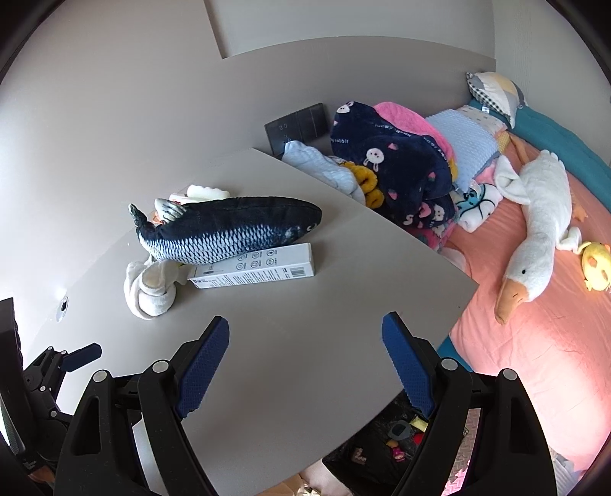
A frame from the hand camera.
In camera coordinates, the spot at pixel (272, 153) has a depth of 51.9 centimeters.
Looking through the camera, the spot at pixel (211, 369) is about 8.9 centimeters away.
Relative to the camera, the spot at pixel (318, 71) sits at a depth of 44.1 centimeters.
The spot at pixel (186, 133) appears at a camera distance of 36.7 centimeters.
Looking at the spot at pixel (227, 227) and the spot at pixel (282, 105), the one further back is the spot at pixel (282, 105).
